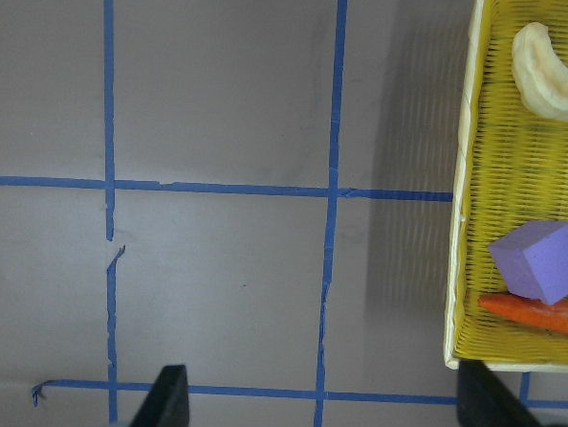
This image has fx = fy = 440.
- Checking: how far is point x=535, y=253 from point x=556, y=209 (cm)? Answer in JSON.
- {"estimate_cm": 9.3}
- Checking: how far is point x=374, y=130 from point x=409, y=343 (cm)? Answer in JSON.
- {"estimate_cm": 24.2}
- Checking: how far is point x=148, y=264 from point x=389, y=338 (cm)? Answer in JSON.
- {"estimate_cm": 28.4}
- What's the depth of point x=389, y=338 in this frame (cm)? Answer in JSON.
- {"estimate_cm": 50.3}
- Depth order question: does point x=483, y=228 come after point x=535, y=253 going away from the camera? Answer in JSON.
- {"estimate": true}
